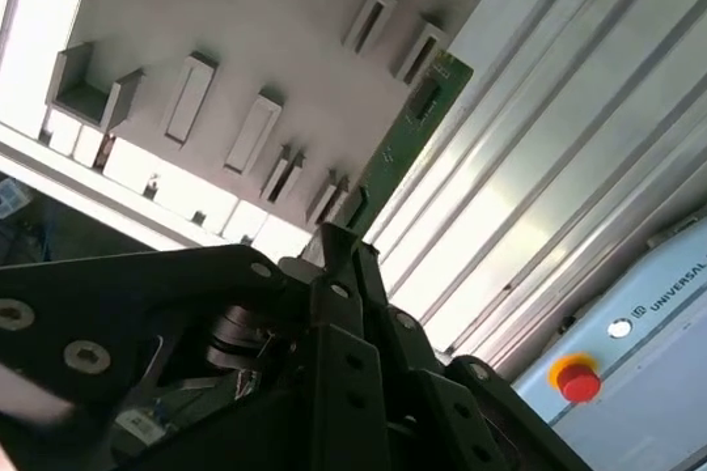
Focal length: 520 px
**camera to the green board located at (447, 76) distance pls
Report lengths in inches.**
about 6 in

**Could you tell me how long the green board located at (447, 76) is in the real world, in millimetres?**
about 59 mm

